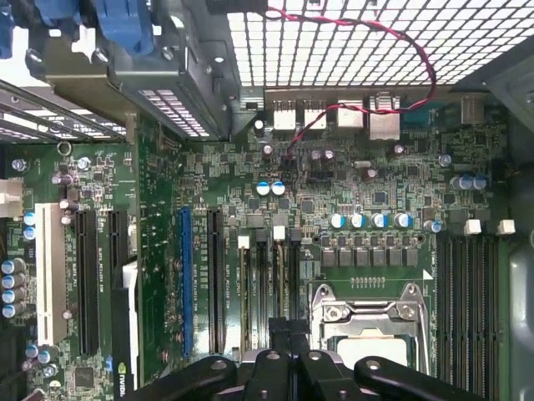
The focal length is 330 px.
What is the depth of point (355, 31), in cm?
11.4
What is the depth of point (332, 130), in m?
0.194
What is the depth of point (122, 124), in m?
0.155
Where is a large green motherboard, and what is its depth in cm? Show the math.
Pixel: (232, 255)
Endpoints: (66, 253), (507, 252)
Span in pixels = √((507 - 66)² + (253 - 252)²) = 441 px
Real span ≈ 28.1 cm
Depth = focal length · real span / span in pixels = 330 · 28.1 / 441 = 21.0 cm
